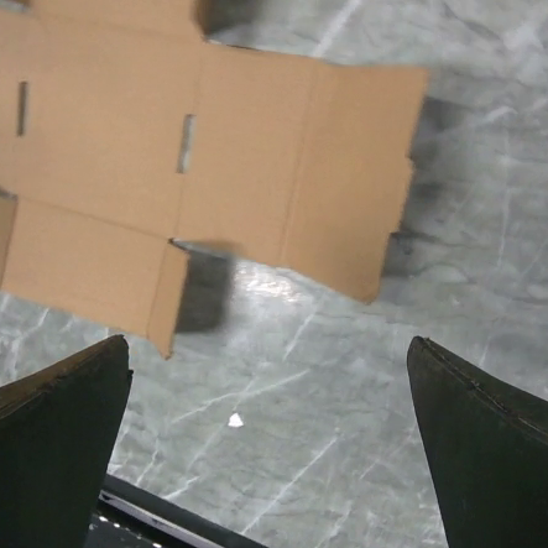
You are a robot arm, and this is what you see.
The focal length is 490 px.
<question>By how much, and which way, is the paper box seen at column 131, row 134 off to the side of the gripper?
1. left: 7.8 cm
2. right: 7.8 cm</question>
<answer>1</answer>
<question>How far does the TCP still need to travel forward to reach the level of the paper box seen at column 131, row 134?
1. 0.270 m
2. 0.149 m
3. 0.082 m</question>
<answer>2</answer>
